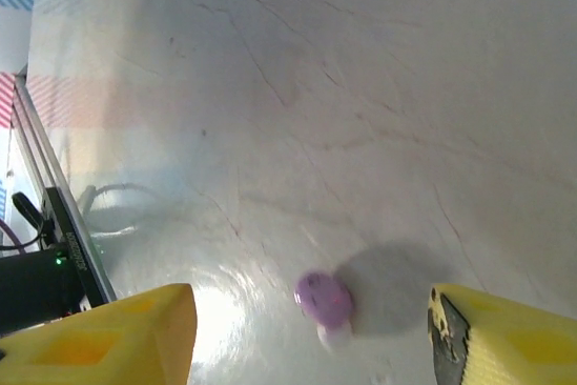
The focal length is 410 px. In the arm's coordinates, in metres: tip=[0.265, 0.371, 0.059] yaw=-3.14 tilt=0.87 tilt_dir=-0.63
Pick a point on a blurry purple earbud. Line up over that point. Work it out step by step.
Blurry purple earbud: at (322, 296)
Spot straight below the gripper: (416, 264)
Offset right in the picture: about -0.030 m
Offset up in the picture: about -0.014 m
Picture right, in the arm's axes = (cos(yaw), sin(yaw)) = (cos(-3.14), sin(-3.14)) = (-1.000, -0.002)
Picture up, in the arm's axes = (-sin(yaw), cos(yaw)) = (0.002, -1.000)
Move = offset right * picture right + offset up * picture up = -0.030 * (-1.000, -0.002) + (-0.014) * (0.002, -1.000) = (0.030, 0.014) m
Target = tip + move = (0.265, 0.371) + (0.030, 0.014) = (0.295, 0.385) m
Distance to move = sqrt(0.030^2 + 0.014^2) = 0.033 m
Lined up to begin with (within 0.02 m)? 0.033 >= 0.02, so no
